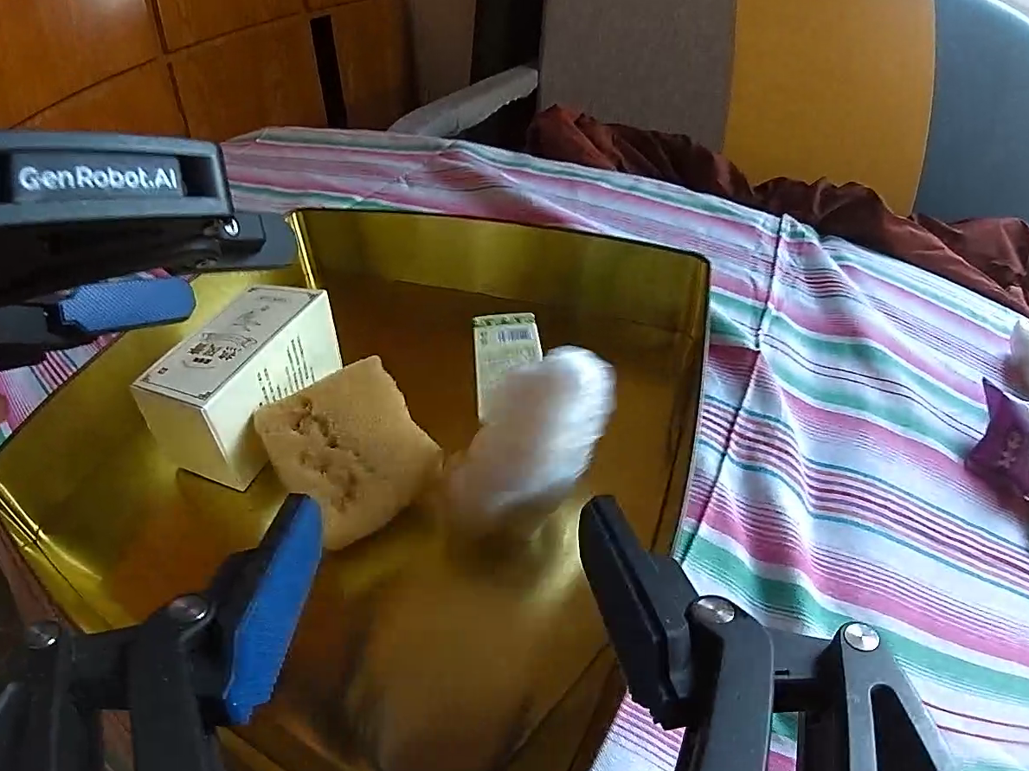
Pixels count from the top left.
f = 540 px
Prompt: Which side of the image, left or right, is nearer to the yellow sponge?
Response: left

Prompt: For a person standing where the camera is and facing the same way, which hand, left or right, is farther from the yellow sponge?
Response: right

